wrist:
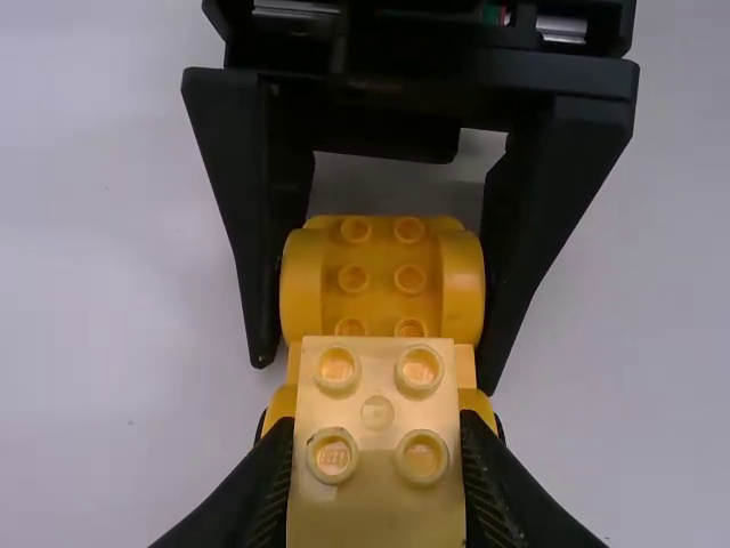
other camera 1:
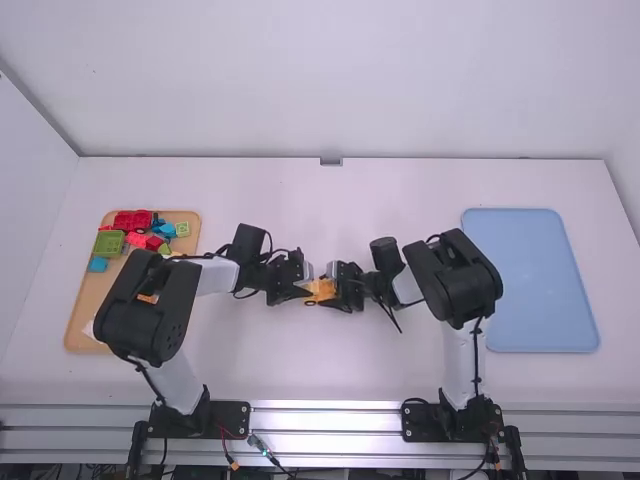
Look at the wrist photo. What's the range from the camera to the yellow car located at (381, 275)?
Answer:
13.0 cm
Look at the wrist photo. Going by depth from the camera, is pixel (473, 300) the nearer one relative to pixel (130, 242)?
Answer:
yes
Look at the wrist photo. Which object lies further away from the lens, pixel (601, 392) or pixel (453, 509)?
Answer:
pixel (601, 392)
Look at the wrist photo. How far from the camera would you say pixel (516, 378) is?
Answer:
14.1 cm
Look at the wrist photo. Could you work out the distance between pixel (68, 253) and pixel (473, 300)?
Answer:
14.2 cm
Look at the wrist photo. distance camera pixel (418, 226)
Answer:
13.3 cm
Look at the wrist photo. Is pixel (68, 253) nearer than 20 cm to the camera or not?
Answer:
yes
